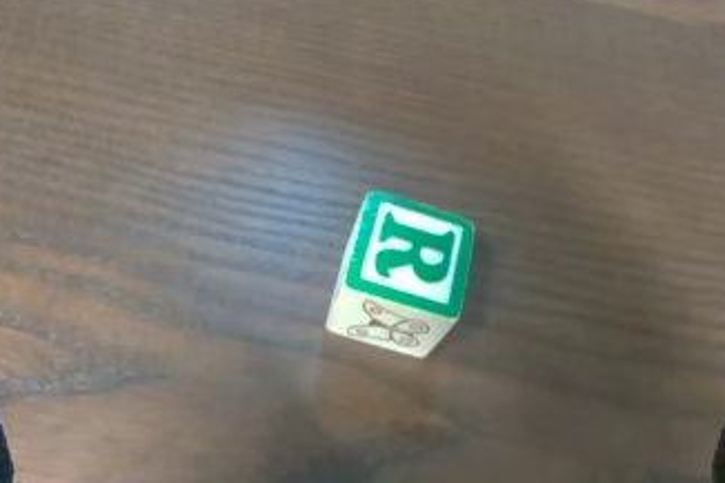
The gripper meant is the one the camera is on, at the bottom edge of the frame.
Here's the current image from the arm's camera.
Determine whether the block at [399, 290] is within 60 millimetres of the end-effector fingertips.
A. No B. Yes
A.
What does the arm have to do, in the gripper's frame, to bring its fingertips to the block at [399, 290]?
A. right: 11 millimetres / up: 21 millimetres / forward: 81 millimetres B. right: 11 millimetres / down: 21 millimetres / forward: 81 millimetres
B.
